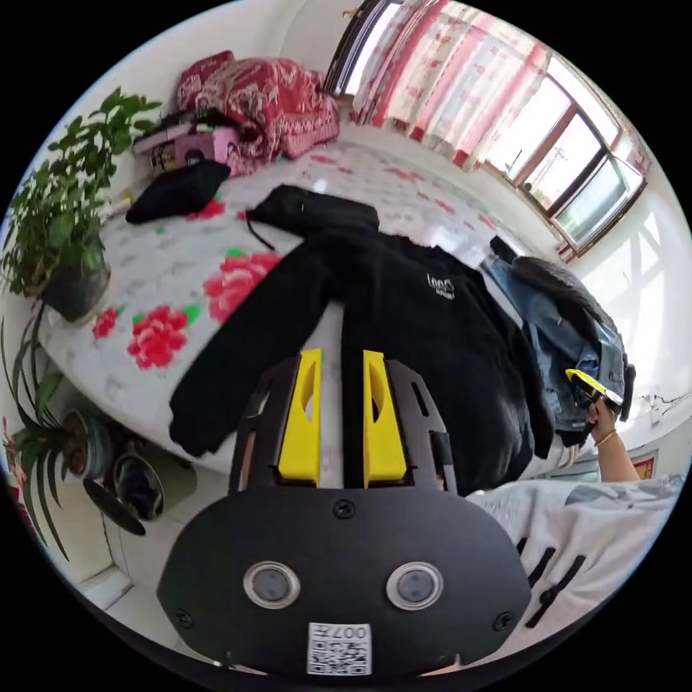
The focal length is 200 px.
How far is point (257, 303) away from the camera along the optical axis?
1.009 feet

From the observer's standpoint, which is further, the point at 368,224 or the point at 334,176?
the point at 334,176

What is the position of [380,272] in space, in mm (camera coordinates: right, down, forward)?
(62, -161, 394)

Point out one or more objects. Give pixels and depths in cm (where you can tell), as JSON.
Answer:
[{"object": "red blanket", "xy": [266, 101]}, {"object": "flowered bed", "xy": [180, 274], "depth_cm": 30.9}, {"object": "potted plant", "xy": [57, 216]}, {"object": "hood", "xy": [317, 210], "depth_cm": 46.0}, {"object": "black long sleeve", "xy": [404, 324], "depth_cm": 36.6}]

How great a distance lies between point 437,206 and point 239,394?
4.069 ft

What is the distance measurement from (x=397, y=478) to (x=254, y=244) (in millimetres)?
490

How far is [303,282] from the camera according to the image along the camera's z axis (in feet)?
1.100

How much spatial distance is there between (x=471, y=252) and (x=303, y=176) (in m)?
0.769

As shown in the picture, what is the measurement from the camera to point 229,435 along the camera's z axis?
9.02 inches

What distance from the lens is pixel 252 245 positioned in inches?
15.16

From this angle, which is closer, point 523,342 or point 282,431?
point 282,431

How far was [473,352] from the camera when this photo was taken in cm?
38.8

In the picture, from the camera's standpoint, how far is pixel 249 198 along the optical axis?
468 millimetres

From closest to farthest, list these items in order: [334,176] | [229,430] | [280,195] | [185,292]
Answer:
[229,430], [185,292], [280,195], [334,176]

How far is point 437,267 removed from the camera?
0.503 metres

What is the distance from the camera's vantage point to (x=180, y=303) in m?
0.287

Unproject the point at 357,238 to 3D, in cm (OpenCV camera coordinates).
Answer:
(1.8, -26.2, 43.0)

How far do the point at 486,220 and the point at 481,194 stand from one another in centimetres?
40.7
